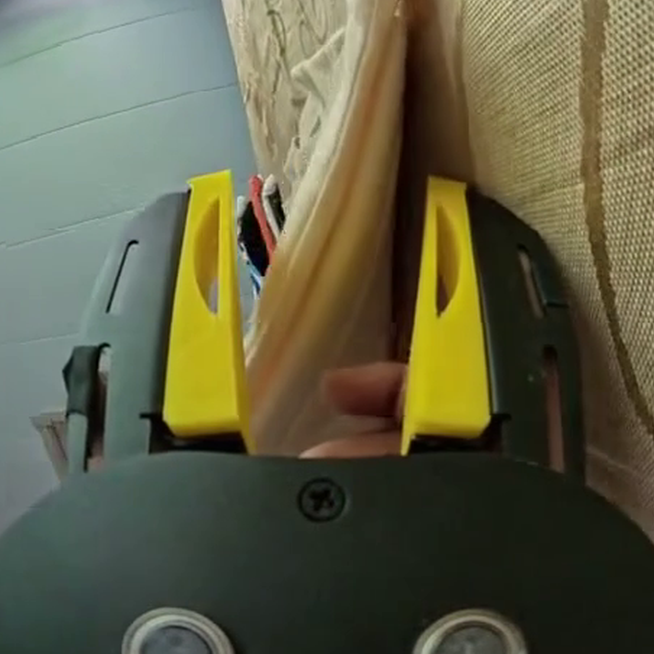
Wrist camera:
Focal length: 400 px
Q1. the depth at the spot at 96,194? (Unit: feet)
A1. 6.4 feet

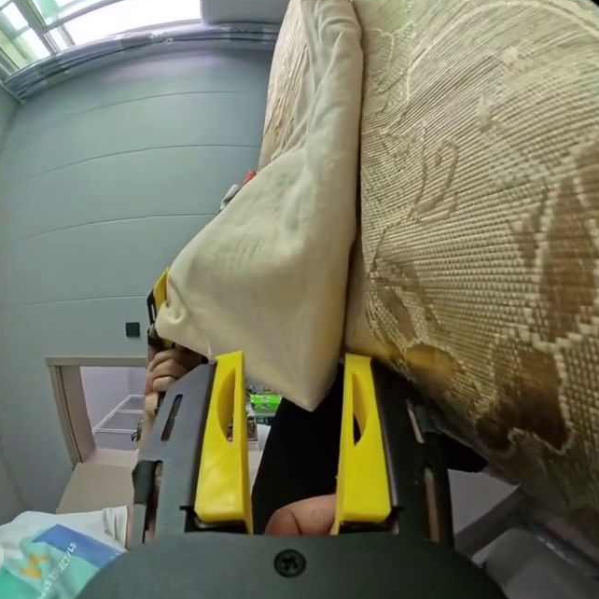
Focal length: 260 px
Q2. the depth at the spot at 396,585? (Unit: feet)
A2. 0.1 feet

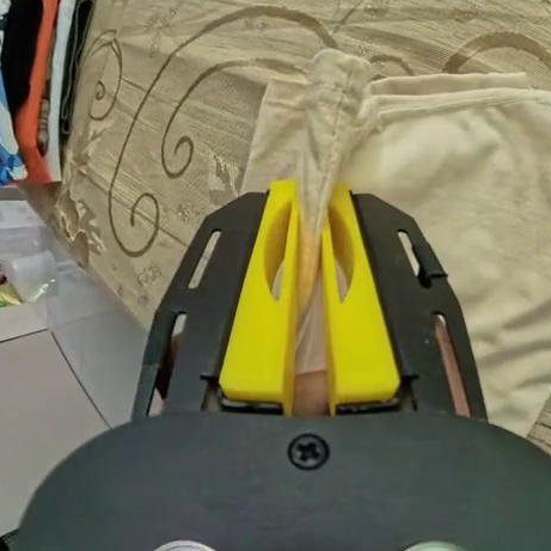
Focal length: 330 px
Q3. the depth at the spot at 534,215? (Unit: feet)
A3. 0.7 feet

